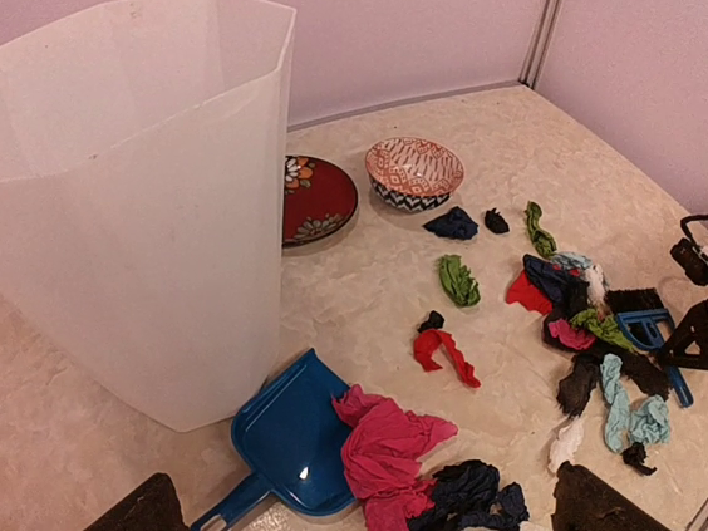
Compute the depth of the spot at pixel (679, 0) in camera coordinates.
51.3 cm.

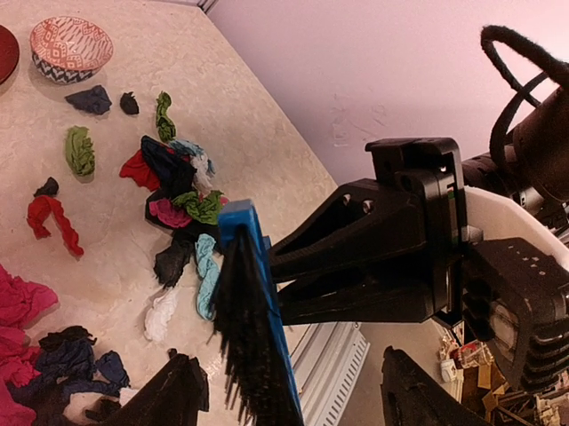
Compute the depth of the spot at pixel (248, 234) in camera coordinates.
7.3 cm.

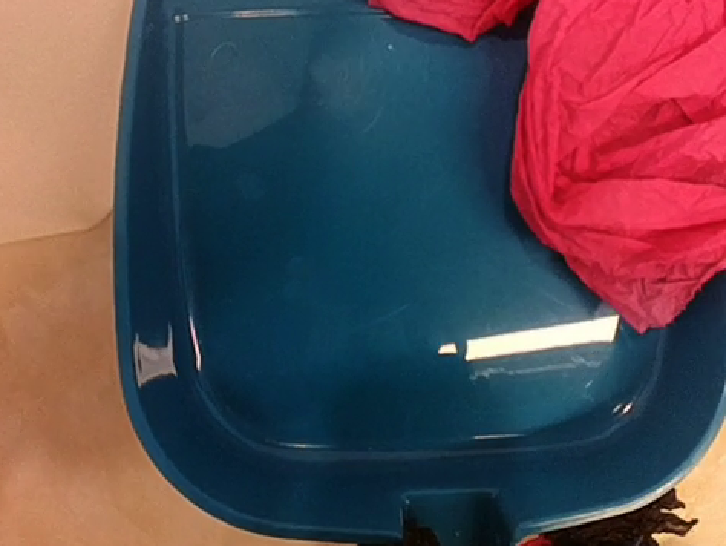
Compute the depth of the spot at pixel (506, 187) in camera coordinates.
10.7 cm.

